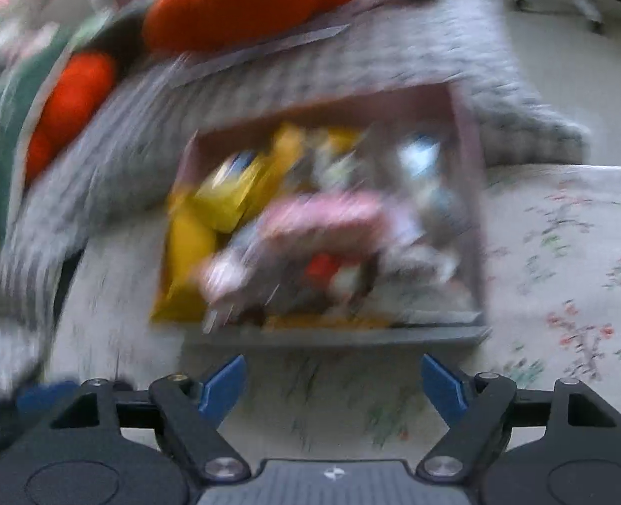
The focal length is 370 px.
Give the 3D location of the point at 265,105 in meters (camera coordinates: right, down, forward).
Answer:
(-0.047, -0.148, 0.353)

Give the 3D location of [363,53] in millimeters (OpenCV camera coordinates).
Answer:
(52, -211, 349)

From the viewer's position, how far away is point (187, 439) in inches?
2.49

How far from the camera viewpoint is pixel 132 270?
38.9cm

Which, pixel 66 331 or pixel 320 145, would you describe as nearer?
pixel 320 145

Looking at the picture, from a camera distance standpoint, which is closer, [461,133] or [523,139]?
[461,133]

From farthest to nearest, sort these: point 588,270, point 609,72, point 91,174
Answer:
point 609,72, point 91,174, point 588,270

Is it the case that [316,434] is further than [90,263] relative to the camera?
No

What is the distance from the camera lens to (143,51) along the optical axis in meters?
0.638

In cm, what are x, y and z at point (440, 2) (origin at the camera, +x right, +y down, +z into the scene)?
(17.4, -35.3, 41.0)

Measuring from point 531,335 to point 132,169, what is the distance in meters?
0.448

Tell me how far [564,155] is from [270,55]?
350 mm

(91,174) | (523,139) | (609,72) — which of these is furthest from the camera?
(609,72)

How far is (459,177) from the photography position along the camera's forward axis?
0.266 meters

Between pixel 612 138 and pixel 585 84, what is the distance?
264mm

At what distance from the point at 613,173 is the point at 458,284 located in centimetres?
22.0

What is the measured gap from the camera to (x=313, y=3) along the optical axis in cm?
34.6

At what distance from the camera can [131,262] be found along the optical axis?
0.396 m

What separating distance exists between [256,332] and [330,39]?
347 millimetres

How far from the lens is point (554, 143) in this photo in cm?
27.8

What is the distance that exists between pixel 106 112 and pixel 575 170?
2.363ft

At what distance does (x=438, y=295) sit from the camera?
204 millimetres

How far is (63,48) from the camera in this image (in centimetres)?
47.7
